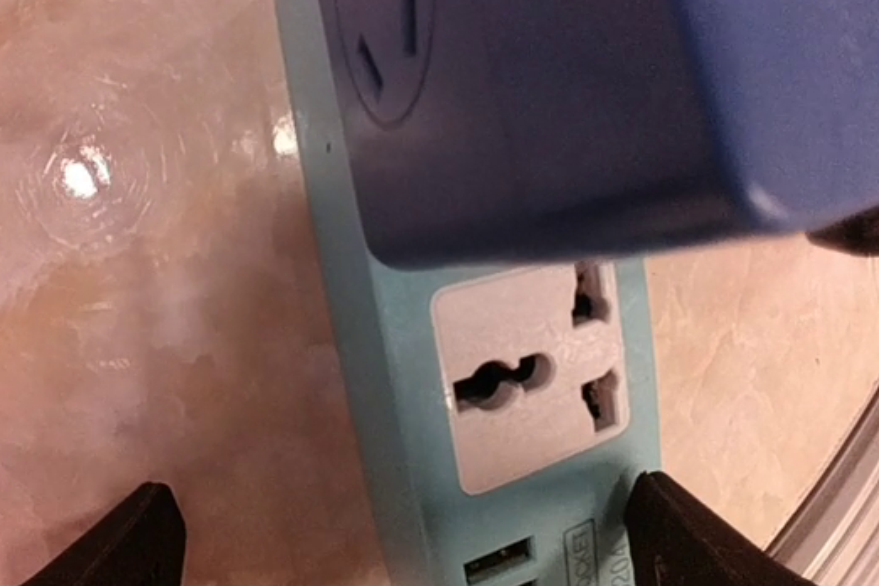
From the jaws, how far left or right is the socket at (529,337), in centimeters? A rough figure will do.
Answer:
2 centimeters right, approximately.
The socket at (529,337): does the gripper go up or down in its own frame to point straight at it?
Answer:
You'd move up.
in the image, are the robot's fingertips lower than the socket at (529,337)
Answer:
Yes.
